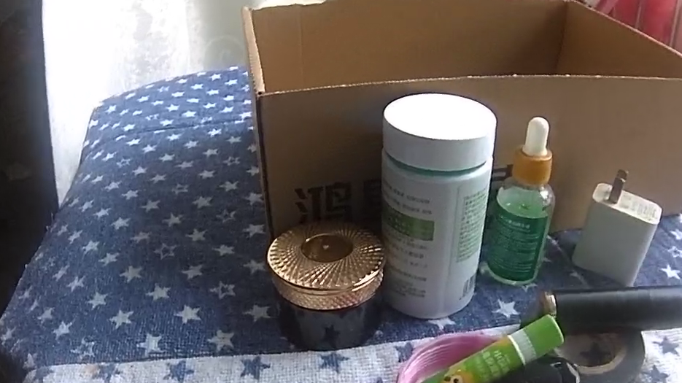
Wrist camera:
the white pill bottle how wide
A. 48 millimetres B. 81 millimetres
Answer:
A. 48 millimetres
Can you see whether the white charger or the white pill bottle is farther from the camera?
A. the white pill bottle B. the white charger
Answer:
B. the white charger
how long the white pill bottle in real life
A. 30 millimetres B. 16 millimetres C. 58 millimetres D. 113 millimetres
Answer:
D. 113 millimetres
